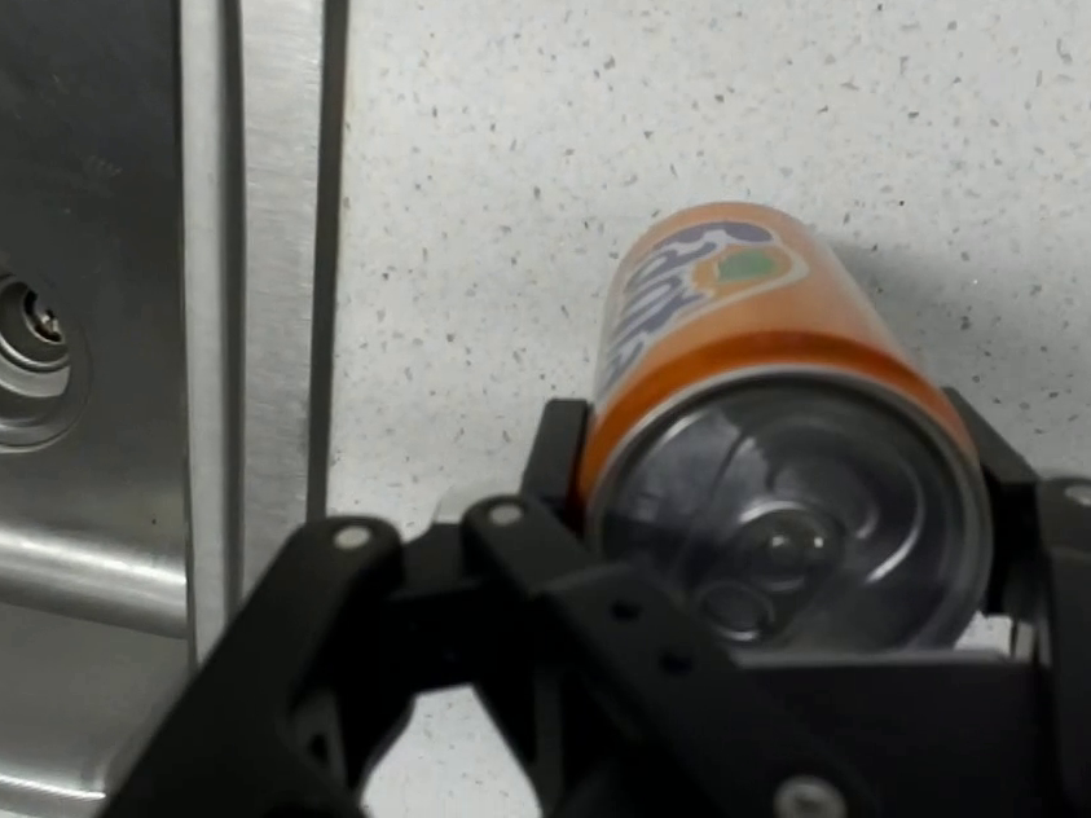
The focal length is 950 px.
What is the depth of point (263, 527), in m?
0.321
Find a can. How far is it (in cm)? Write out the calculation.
Location: (781, 483)
Edges: (589, 429), (964, 429)
Size in the image = 964 - 589 = 375 px
Physical size ≈ 5.2 cm
Depth = focal length × physical size / size in the image = 950 × 5.2 / 375 = 13.2 cm
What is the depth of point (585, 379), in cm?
29.1
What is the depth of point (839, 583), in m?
0.136
